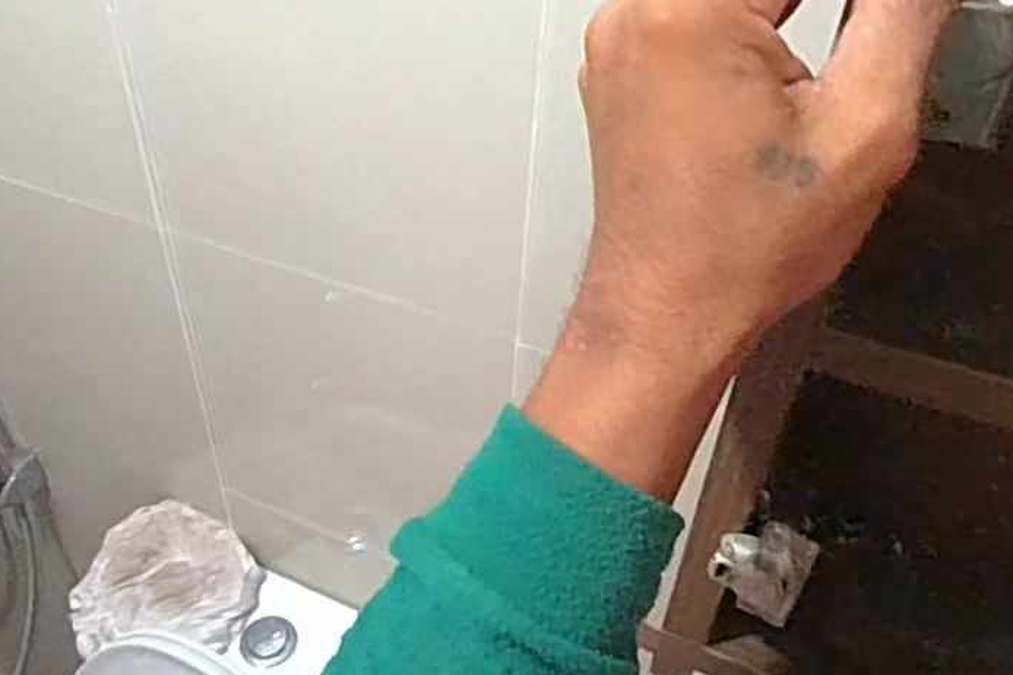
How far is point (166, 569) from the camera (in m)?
0.875
